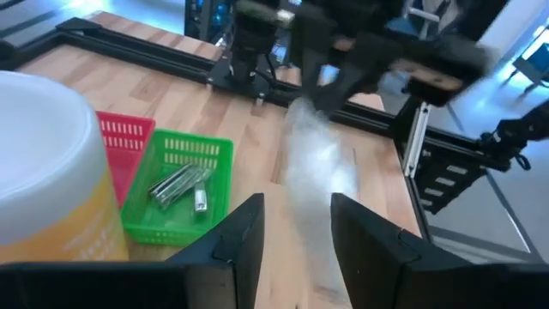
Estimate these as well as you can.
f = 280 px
For the TCP to aim directly at the green basket @ 141,215, the required in-plane correction is 18cm to the left and 13cm down.
The red basket @ 126,130 sits 36cm from the gripper's fingertips.
The forward distance from the fingertips along the gripper's axis to the green basket @ 141,215 is 20cm.
